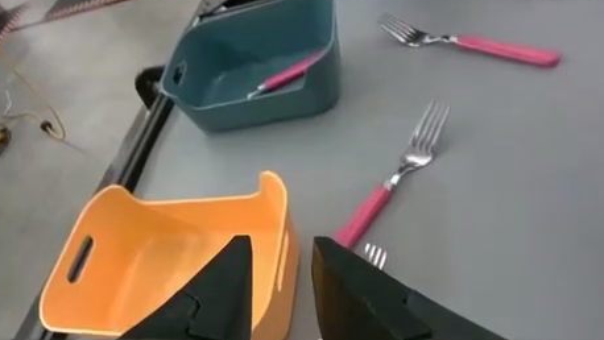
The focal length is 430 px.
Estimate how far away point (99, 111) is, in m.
2.413
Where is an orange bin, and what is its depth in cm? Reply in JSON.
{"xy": [141, 243], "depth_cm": 44.7}
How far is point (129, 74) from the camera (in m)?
2.546
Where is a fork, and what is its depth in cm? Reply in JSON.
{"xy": [414, 37], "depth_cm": 49.2}
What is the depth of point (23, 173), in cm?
230.4
